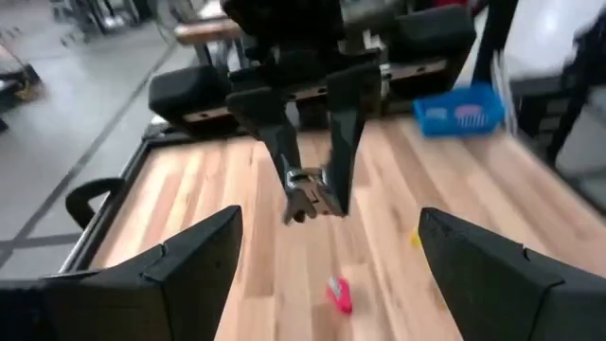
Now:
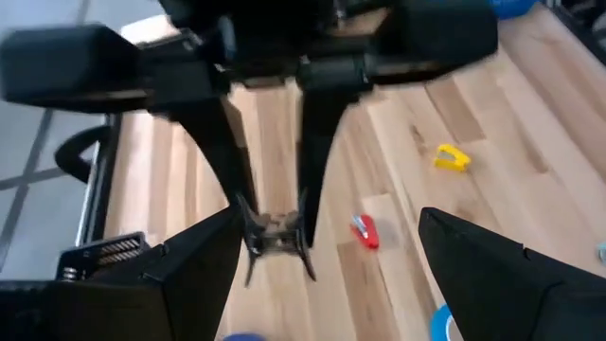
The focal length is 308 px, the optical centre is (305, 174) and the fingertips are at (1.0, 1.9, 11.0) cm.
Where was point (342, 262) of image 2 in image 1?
[314, 324]
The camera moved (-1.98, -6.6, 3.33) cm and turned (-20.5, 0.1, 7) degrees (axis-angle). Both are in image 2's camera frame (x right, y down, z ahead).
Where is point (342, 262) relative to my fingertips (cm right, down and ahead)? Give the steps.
Match in image 1: (314, 324)
Lens distortion: small
Corrected for the turn = (314, 324) rotated by (20.5, -0.1, -7) degrees = (323, 202)
Parallax in y = 202 − 262 = -60 px
Pixels from centre = 202 − 174 = 28 px
Depth = (focal length × move down − pixels from centre × move ahead) ÷ parallax = (308 × (-6.6) − 28 × 3.33) ÷ (-60) = (-2032.8 − 93.24) ÷ (-60) = -2126.04 ÷ (-60) = 35.4 cm
Right of the camera = (x − centre x) × depth ÷ focal length = (342 − 305) × 35.4 ÷ 308 = 4.3 cm
Down from the camera = (y − centre y) × depth ÷ focal length = (262 − 174) × 35.4 ÷ 308 = 10.1 cm
From the fingertips = (right, down, depth) − fingertips = (4.3, 10.1, 35.4) − (1.0, 1.9, 11.0) = (3.3, 8.2, 24.4) cm
Between the fingers? no
